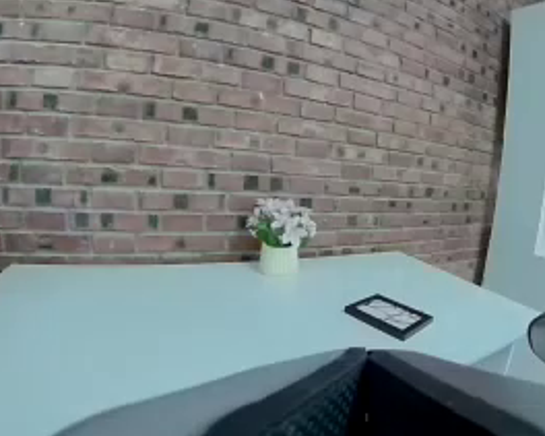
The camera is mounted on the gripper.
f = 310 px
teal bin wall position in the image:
teal bin wall not found
